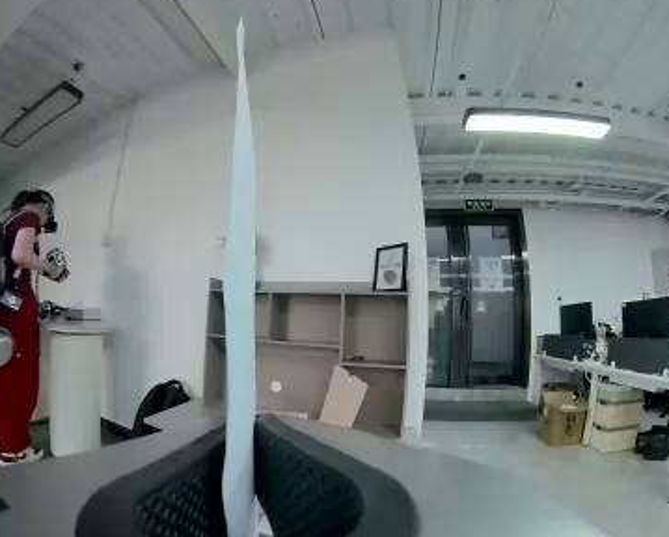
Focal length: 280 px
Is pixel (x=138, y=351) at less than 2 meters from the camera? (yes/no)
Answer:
yes
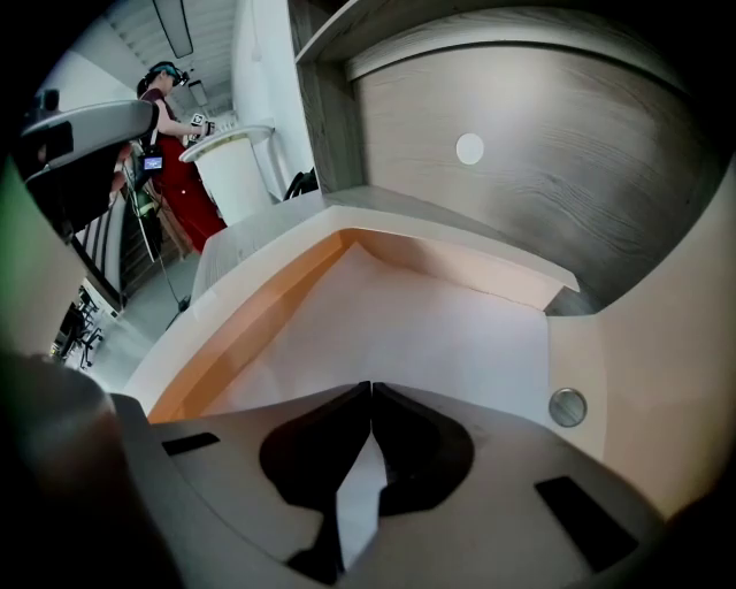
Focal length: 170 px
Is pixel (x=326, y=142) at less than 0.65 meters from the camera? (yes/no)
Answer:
yes
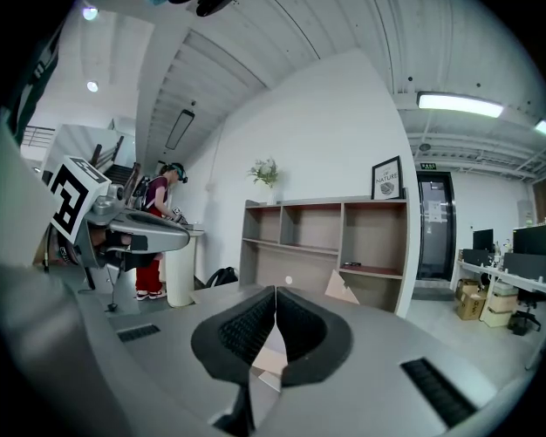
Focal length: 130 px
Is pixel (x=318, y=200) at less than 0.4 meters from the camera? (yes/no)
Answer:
no
